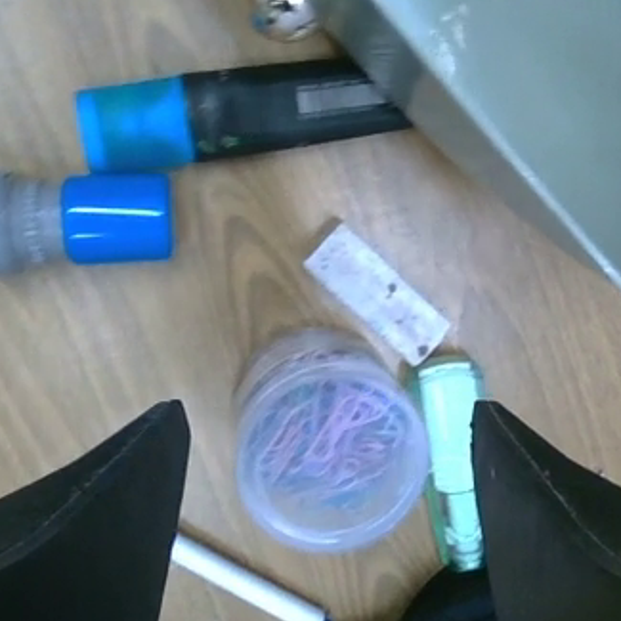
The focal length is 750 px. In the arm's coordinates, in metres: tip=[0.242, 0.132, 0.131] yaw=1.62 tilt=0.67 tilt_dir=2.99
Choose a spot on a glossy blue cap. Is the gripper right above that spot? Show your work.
Glossy blue cap: pixel (115, 214)
Spot straight below the gripper: (287, 305)
Error right in the image: about -0.052 m
Error up in the image: about 0.035 m
Image right, in the arm's axes = (cos(yaw), sin(yaw)) = (cos(1.62), sin(1.62)) = (-0.049, 0.999)
Image up, in the arm's axes = (-sin(yaw), cos(yaw)) = (-0.999, -0.049)
Move = error right * image right + error up * image up = -0.052 * (-0.049, 0.999) + 0.035 * (-0.999, -0.049) = (-0.032, -0.054) m
Target = tip + move = (0.242, 0.132) + (-0.032, -0.054) = (0.210, 0.078) m
Distance to move = sqrt((-0.032)^2 + (-0.054)^2) = 0.063 m
Lined up (within 0.02 m)? 0.063 >= 0.02, so no
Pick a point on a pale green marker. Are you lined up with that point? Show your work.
Pale green marker: pixel (448, 386)
Spot straight below the gripper: (287, 305)
Error right in the image: about 0.054 m
Error up in the image: about -0.030 m
Image right, in the arm's axes = (cos(yaw), sin(yaw)) = (cos(1.62), sin(1.62)) = (-0.049, 0.999)
Image up, in the arm's axes = (-sin(yaw), cos(yaw)) = (-0.999, -0.049)
Move = error right * image right + error up * image up = 0.054 * (-0.049, 0.999) + (-0.030) * (-0.999, -0.049) = (0.027, 0.055) m
Target = tip + move = (0.242, 0.132) + (0.027, 0.055) = (0.269, 0.187) m
Distance to move = sqrt(0.027^2 + 0.055^2) = 0.061 m
Lined up (within 0.02 m)? 0.061 >= 0.02, so no
